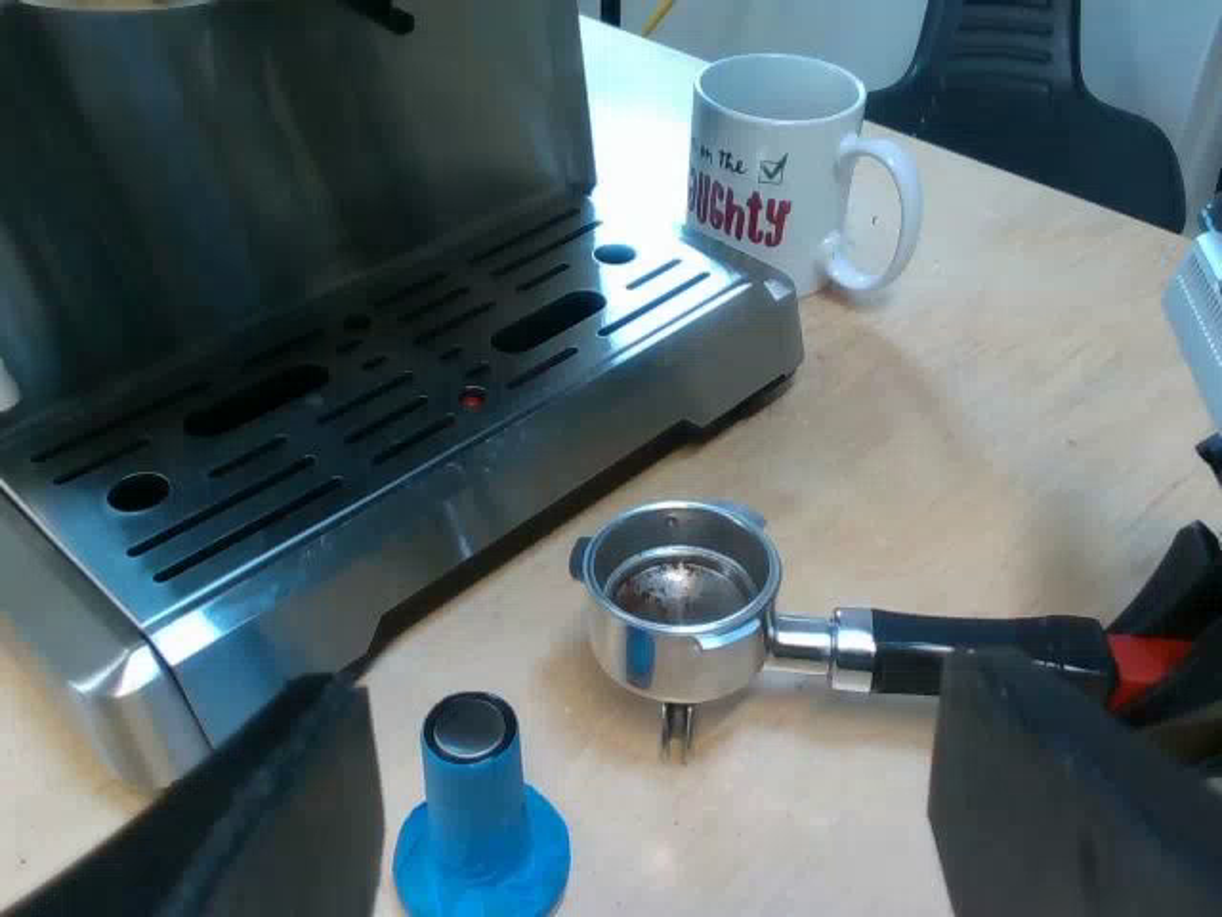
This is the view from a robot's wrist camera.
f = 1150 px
The camera sees the blue tamper at a depth of 300 millimetres.
A gripper closing on the white mug needs an opening of about 109 millimetres.
In this image, the depth of the metal holder is roughly 361 millimetres.
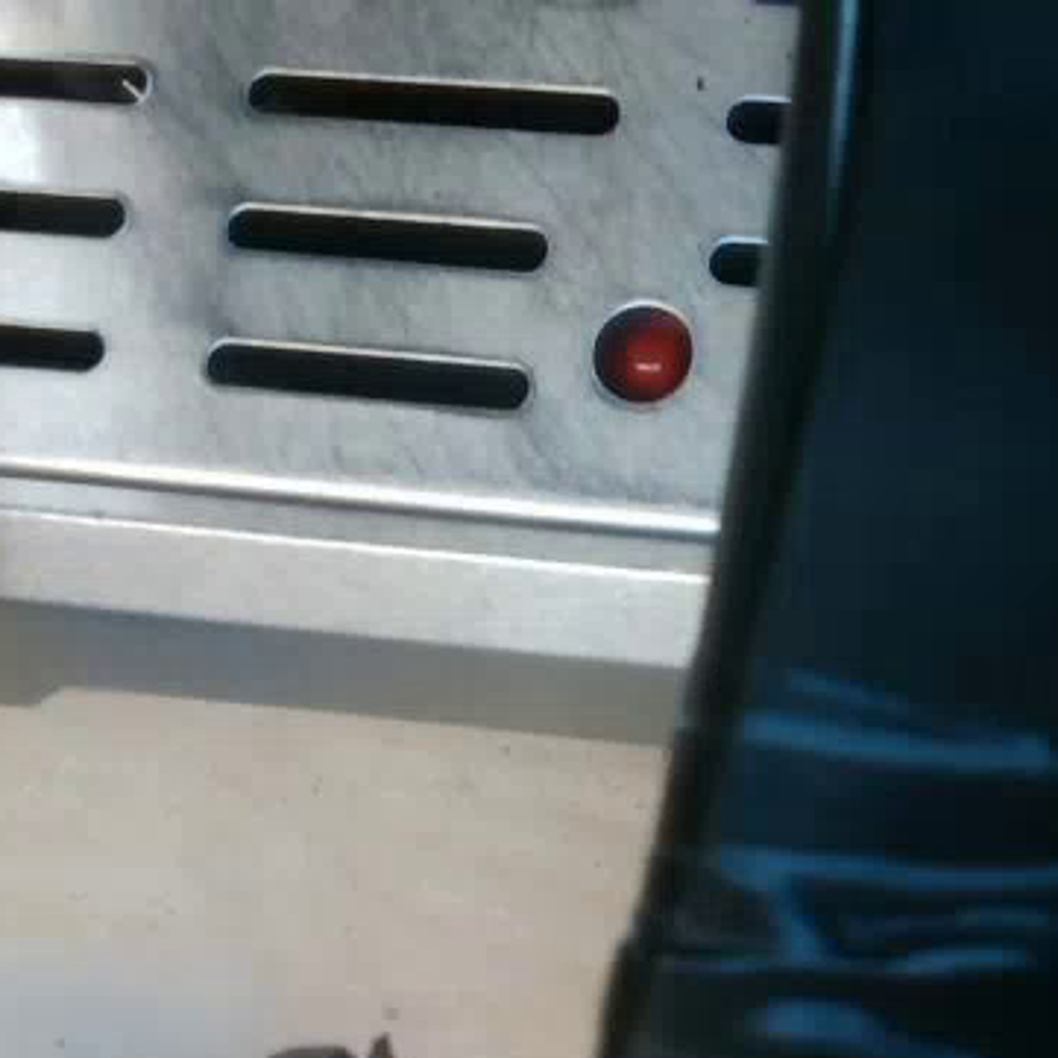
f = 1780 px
The camera sees the dark handle at a depth of 79 millimetres.
A gripper closing on the small red float button needs an opening of about 11 millimetres.
In this image, the depth of the small red float button is roughly 196 millimetres.
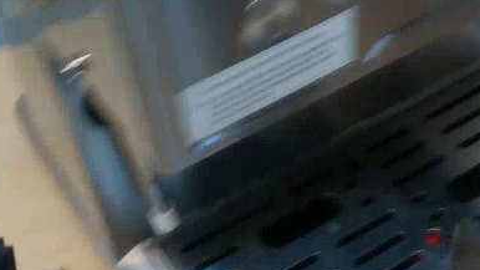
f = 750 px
The camera sees the white label at a depth of 259 millimetres.
In this image, the depth of the drip tray is roughly 428 millimetres.
